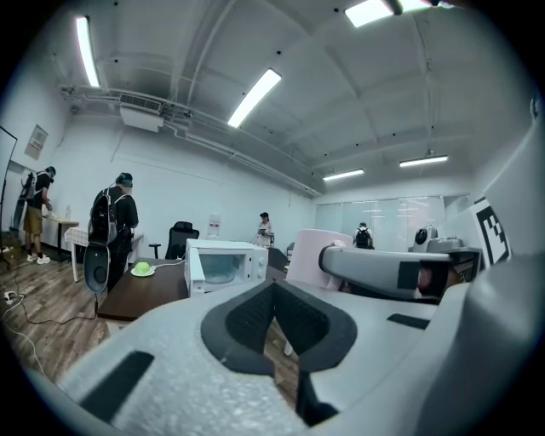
From the camera's point of view, which is nearer: pixel [262, 134] or pixel [332, 110]? Answer: Pixel [332, 110] is closer.
Distance of pixel [179, 180] from the lens, in feet? Answer: Close to 7.8 feet.
In this picture, how far from the camera is pixel [324, 136], in feet? Answer: Pixel [324, 136] sits about 10.2 feet away.
Given pixel [249, 213] and pixel [217, 230], return the one farther from the camera. Answer: Pixel [249, 213] is farther.
Let me check the distance from pixel [179, 180] to pixel [324, 136]. In feet, please. Answer: 12.5 feet
What is the true 3D distance from pixel [217, 230] to pixel [324, 192], in feet? Answer: Just about 14.1 feet.
what is distance of pixel [324, 192] to the camera
In feet, please. Answer: Roughly 16.6 feet from the viewpoint.
